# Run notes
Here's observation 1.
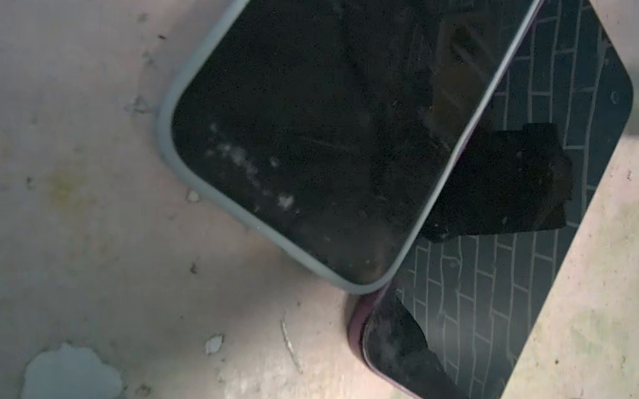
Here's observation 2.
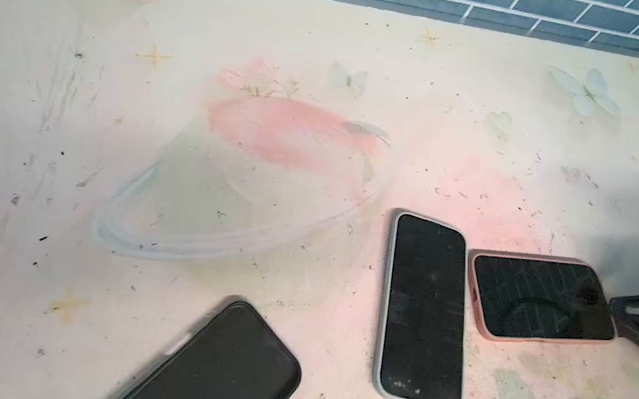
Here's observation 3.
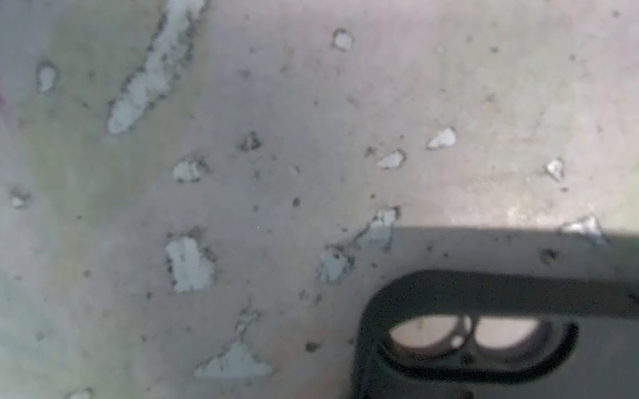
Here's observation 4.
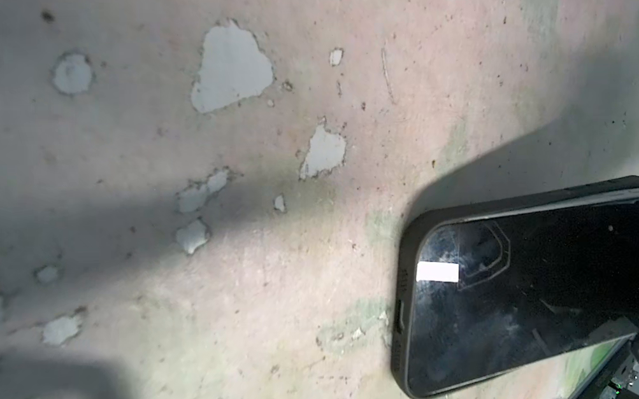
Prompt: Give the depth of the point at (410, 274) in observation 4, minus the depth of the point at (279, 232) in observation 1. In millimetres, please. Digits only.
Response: 48

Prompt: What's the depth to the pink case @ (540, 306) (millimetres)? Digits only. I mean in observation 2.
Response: 393

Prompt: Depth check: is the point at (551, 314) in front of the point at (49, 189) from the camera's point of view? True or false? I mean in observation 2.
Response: False

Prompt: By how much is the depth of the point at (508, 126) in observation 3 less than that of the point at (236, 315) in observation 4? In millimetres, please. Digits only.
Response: 45

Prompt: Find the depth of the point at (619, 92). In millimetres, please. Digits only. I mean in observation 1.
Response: 164

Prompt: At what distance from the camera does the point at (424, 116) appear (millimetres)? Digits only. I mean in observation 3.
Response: 73

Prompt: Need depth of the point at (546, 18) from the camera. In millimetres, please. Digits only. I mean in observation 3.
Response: 67

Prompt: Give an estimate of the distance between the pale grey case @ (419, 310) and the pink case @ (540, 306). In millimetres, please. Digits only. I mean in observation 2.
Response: 128

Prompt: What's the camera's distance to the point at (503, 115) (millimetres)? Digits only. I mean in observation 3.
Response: 73

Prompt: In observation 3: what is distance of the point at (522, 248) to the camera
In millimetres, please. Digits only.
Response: 83

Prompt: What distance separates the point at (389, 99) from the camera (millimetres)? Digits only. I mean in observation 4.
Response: 133

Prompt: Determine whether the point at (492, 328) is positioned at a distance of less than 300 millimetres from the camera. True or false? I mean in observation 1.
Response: True

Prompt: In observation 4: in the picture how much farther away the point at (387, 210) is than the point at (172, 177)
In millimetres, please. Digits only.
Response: 49

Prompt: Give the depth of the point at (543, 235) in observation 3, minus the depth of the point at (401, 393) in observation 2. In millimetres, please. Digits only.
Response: -244

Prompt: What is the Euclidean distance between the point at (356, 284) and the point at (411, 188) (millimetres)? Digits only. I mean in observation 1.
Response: 29

